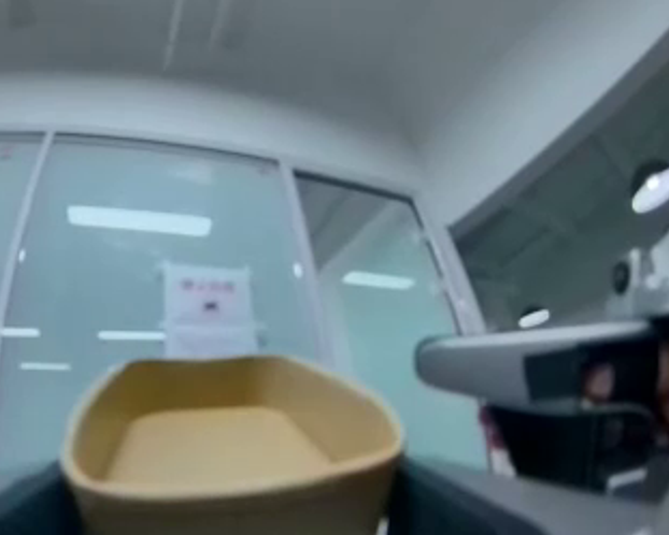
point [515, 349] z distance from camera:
13 centimetres
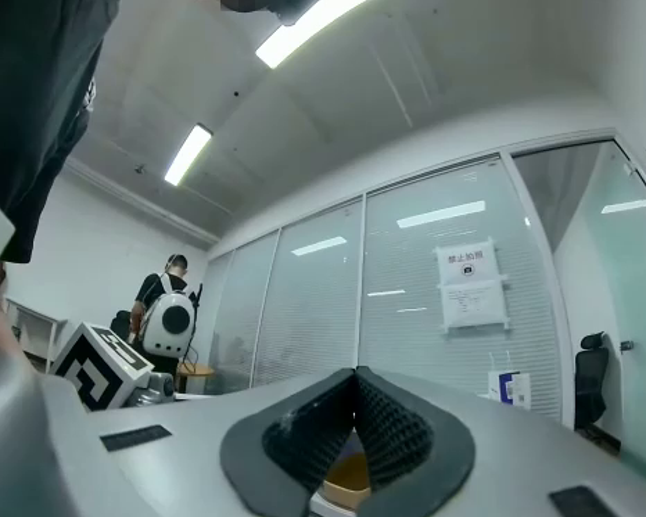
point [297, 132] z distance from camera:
251 centimetres
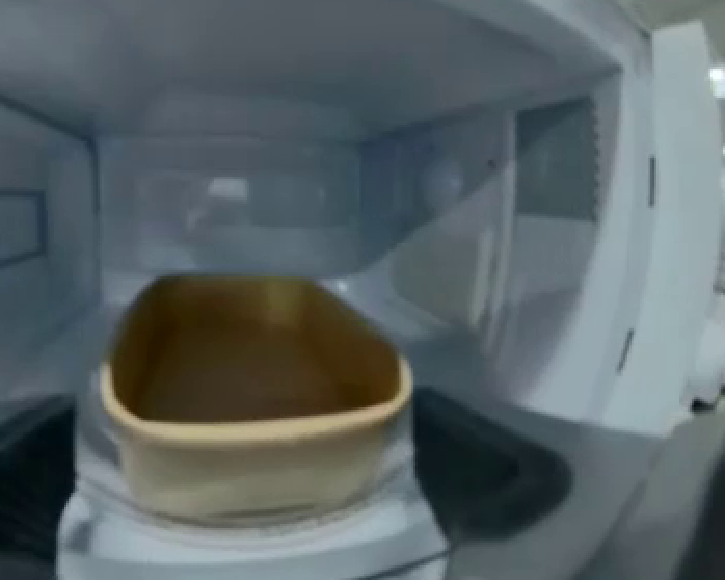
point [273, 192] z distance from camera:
32 centimetres
